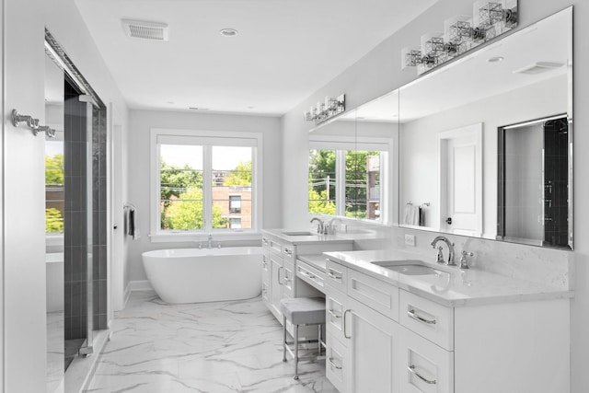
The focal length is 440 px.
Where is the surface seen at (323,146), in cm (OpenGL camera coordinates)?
(30, 52, -459)

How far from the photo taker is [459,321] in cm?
165

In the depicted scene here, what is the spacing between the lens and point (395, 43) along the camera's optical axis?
317cm

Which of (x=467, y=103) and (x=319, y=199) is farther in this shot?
(x=319, y=199)

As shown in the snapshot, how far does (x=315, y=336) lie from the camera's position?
3.71 metres

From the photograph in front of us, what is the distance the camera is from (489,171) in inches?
88.4

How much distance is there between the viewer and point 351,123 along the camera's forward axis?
3.93 meters

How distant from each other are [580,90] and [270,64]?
2.66 metres

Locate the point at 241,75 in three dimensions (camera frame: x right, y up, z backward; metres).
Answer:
(-0.51, 1.18, -4.28)

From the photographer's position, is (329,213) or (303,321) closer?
(303,321)

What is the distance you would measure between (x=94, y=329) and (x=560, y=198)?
3.65m

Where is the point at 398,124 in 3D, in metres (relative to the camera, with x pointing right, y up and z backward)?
(0.74, 0.51, -3.15)

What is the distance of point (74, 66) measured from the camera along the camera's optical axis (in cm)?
271

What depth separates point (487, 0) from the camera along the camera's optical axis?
2.21 m

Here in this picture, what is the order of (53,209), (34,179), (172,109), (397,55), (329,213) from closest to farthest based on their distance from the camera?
(34,179), (53,209), (397,55), (329,213), (172,109)

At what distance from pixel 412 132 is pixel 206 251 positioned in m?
3.97

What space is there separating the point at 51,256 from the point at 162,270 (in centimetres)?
308

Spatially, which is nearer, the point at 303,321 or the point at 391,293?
the point at 391,293

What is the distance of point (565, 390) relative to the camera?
1.81m

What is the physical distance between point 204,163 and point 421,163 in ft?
13.4

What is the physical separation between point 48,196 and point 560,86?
2.43 meters

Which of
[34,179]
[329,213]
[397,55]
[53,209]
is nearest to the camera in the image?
[34,179]

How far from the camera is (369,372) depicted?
7.60 ft
